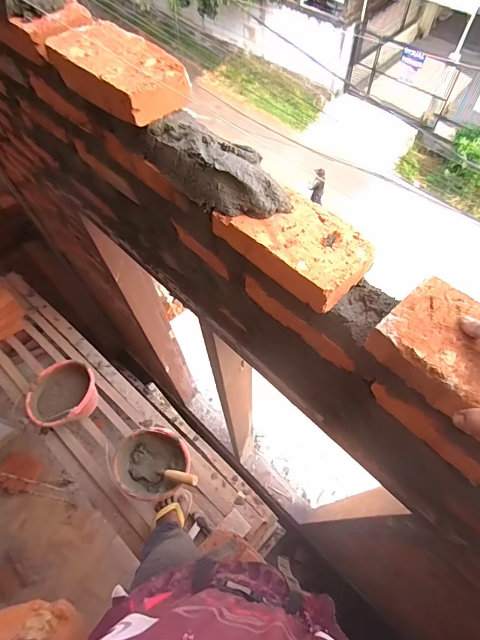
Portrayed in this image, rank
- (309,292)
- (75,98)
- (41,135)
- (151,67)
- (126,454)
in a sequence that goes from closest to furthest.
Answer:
(309,292), (151,67), (75,98), (41,135), (126,454)

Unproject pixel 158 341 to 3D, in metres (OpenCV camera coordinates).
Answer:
(-0.429, 0.113, 1.956)

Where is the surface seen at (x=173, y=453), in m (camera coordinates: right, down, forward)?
(-0.250, 0.501, 1.393)

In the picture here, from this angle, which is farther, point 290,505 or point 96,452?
point 290,505

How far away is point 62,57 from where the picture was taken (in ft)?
1.679

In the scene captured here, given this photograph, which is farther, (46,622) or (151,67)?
(46,622)

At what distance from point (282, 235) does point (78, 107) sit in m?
0.392

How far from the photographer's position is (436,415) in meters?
0.418

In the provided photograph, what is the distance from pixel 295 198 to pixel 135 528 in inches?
54.47

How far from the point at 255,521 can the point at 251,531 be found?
1.34 inches

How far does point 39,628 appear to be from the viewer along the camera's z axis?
57.4cm

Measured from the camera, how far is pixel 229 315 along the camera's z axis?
71.7 cm

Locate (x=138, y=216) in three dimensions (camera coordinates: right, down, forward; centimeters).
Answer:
(-19.6, -19.9, 72.3)

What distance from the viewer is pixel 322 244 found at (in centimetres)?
44.2

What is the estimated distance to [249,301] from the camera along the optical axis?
0.586 metres

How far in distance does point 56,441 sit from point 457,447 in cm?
158.1

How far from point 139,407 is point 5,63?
4.127 ft

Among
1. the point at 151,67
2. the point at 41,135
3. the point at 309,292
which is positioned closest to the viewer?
the point at 309,292

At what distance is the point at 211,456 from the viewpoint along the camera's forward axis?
5.946 feet

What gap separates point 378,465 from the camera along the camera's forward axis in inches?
24.58

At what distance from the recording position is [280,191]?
0.458 m

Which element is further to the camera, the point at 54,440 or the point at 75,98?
the point at 54,440

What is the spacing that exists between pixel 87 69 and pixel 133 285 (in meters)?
1.037
